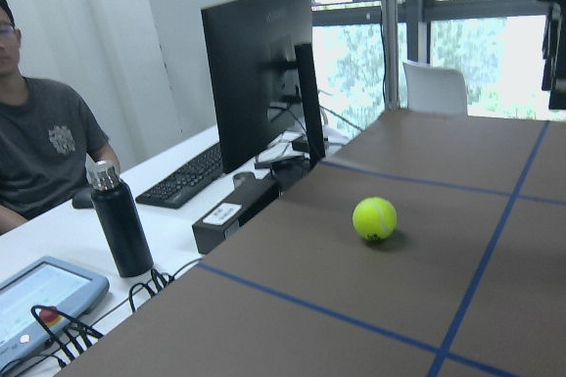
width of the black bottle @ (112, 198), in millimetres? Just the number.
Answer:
69
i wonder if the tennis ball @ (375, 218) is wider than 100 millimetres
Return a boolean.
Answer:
false
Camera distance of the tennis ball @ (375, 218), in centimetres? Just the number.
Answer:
69.7
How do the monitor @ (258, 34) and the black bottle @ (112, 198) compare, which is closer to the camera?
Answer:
black bottle
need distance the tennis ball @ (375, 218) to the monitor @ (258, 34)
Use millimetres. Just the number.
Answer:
507
